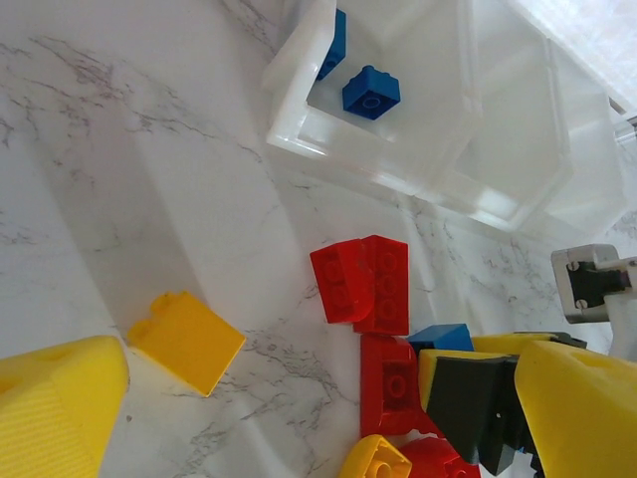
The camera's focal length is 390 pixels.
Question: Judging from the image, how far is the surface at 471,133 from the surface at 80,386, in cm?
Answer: 26.2 centimeters

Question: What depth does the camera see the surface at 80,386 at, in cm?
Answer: 7.6 centimeters

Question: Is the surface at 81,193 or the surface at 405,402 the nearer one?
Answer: The surface at 81,193

